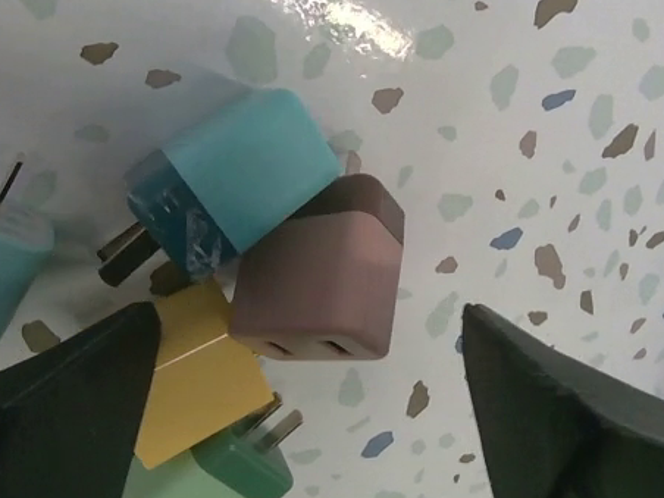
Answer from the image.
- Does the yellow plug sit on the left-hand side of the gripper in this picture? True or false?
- true
